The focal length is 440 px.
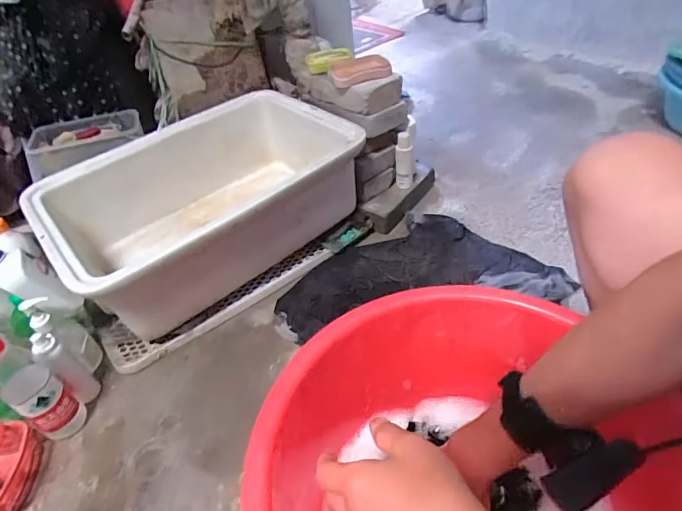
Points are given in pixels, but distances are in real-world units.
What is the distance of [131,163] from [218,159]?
0.19 m

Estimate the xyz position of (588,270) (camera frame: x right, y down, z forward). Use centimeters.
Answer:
(22.2, 1.4, 39.2)

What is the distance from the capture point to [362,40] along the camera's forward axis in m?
1.86

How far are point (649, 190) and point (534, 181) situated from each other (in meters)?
0.76

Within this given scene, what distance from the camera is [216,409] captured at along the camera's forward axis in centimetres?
71.0

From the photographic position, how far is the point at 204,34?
97.8 cm

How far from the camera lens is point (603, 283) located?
1.264 ft

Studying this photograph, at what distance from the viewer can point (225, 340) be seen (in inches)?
31.58

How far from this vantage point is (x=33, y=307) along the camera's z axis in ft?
2.28

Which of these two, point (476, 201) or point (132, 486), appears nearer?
point (132, 486)

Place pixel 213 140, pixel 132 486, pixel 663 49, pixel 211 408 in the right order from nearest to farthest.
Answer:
pixel 132 486 < pixel 211 408 < pixel 213 140 < pixel 663 49

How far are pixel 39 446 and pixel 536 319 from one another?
74.1cm

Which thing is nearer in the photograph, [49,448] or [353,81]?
[49,448]

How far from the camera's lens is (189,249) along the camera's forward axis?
2.253ft

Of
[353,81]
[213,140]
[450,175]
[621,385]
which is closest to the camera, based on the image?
[621,385]

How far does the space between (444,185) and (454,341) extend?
0.71 m

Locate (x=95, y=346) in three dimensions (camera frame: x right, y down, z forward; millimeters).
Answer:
(-435, 161, 771)

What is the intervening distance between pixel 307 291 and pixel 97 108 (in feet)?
2.37

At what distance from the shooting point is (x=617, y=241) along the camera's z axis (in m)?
0.37

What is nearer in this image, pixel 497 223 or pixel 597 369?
pixel 597 369

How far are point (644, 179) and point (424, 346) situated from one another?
0.843ft

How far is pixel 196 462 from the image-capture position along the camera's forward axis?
64.7 cm

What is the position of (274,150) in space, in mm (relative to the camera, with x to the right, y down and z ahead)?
(-165, -263, 1089)
